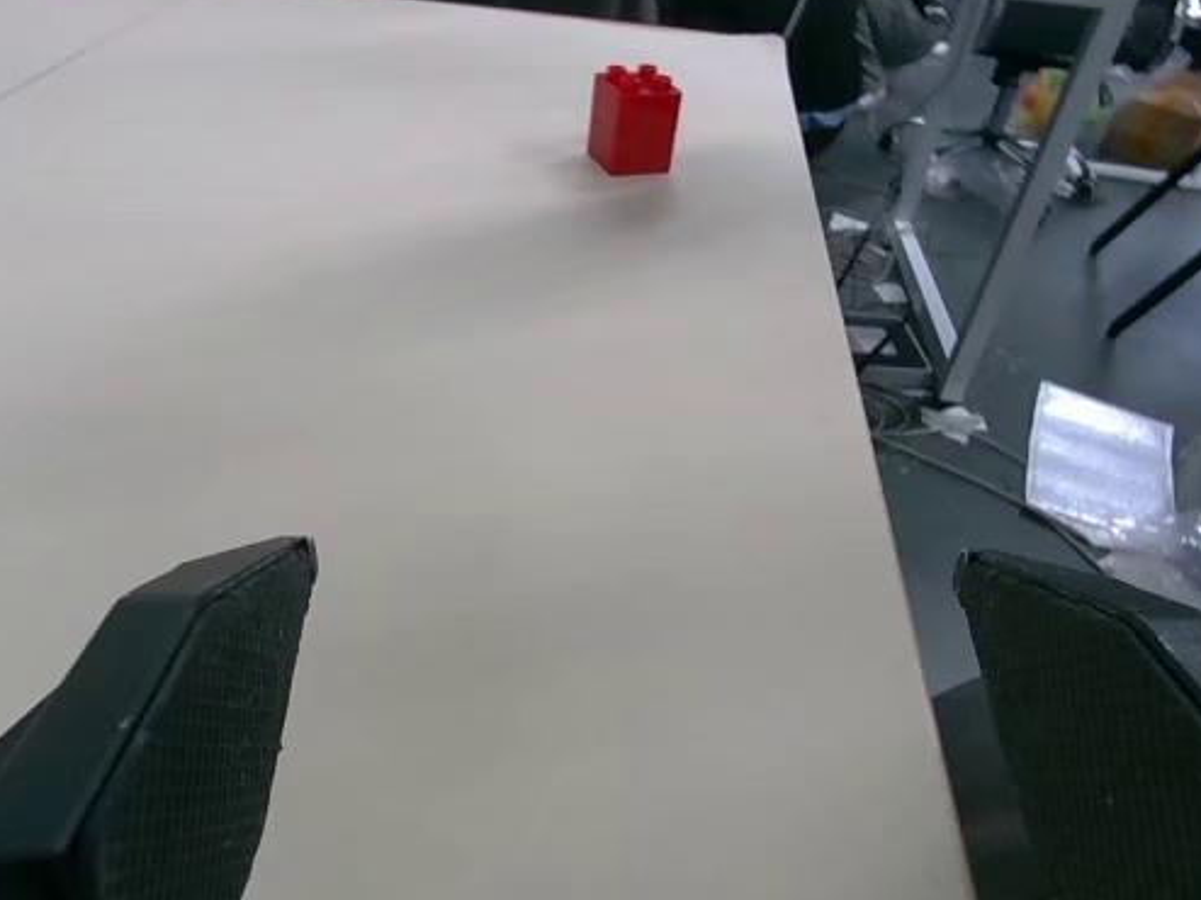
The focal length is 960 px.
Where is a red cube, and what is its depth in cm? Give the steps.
Position in the image: (633, 125)
Opposite edges: (634, 74), (634, 173)
Span in pixels = 173 − 74 = 99 px
Real span ≈ 4.1 cm
Depth = focal length × real span / span in pixels = 960 × 4.1 / 99 = 39.8 cm
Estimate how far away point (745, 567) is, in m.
0.24
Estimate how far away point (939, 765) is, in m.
0.20
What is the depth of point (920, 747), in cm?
20.0
